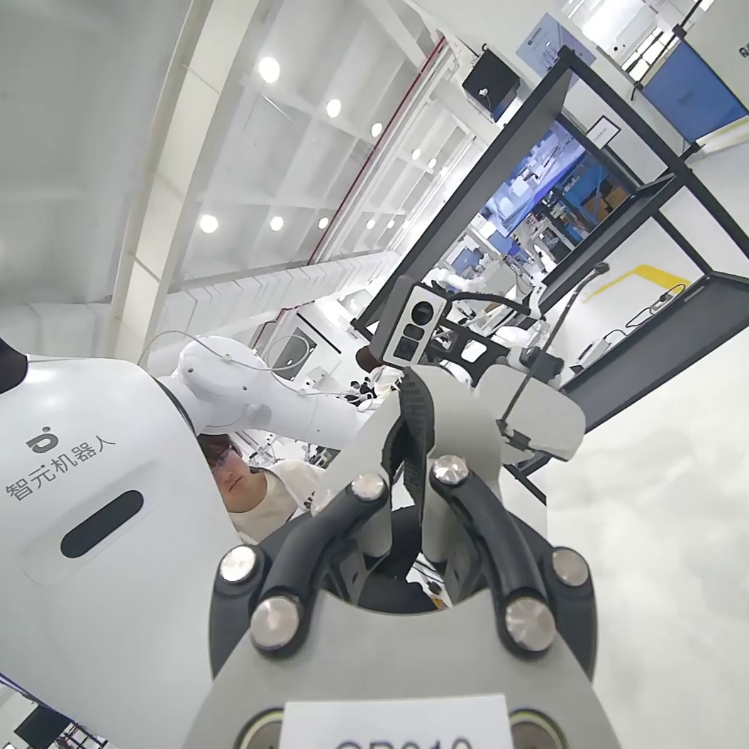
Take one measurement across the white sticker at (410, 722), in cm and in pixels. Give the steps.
Physical size ≈ 3.2 cm
Edges: (283, 722), (508, 722)
Size in the image = 508 − 283 = 225 px
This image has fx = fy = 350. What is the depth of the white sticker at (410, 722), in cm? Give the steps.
Depth = focal length × physical size / size in the image = 350 × 3.2 / 225 = 5.0 cm
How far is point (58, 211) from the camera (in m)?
2.470
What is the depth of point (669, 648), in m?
0.243
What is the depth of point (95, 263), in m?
3.011
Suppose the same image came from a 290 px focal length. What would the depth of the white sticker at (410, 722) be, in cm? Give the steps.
Depth = focal length × physical size / size in the image = 290 × 3.2 / 225 = 4.1 cm
